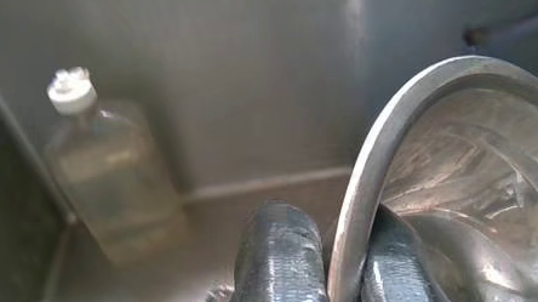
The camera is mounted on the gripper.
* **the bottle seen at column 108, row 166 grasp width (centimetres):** 7.2
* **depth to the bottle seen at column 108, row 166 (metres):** 0.334
